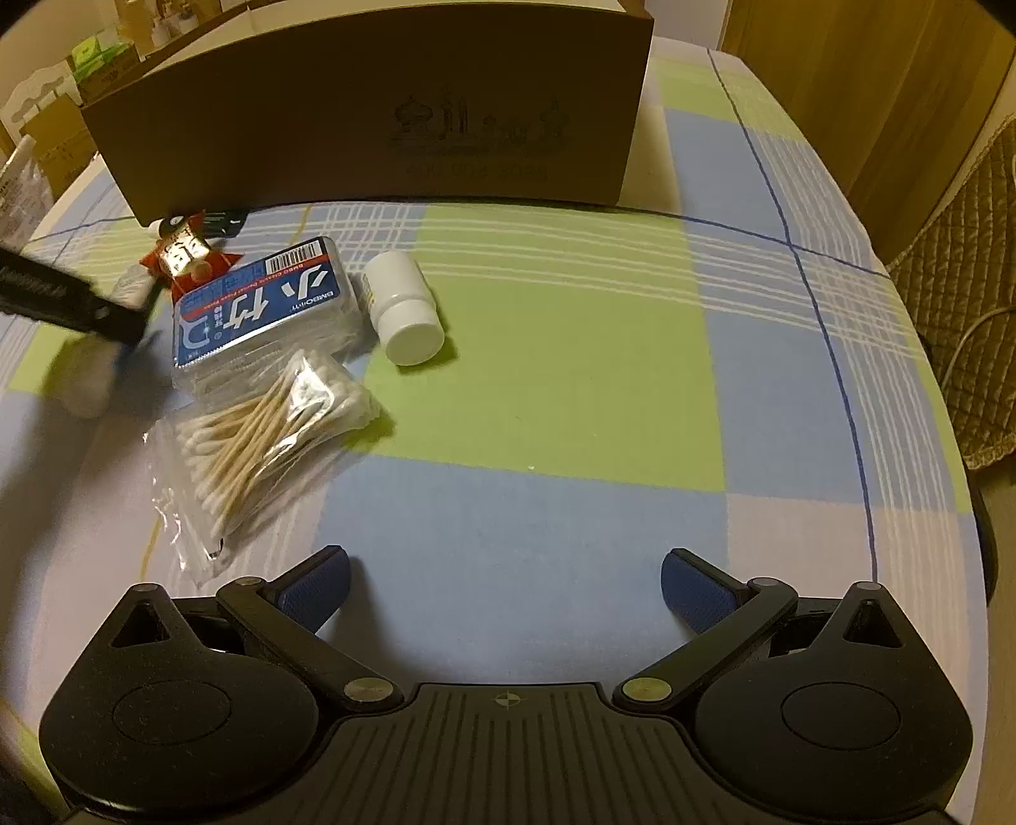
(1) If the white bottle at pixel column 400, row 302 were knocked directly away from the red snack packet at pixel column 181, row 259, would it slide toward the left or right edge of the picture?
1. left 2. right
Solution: 2
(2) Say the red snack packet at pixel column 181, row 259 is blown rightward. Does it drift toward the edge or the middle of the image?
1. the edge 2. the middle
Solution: 2
